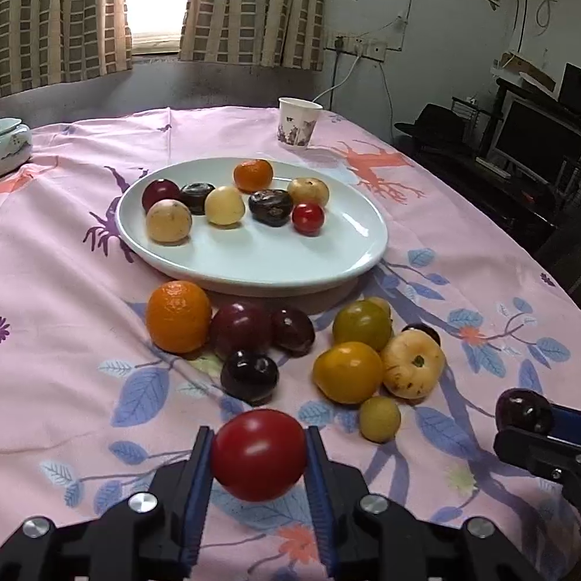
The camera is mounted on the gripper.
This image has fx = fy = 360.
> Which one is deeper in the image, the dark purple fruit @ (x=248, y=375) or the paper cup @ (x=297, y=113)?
the paper cup
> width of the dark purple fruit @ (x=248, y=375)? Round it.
0.03 m
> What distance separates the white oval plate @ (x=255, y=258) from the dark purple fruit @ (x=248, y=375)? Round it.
0.14 m
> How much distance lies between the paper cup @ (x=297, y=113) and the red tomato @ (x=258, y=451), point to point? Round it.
0.55 m
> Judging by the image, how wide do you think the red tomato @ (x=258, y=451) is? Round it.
0.03 m
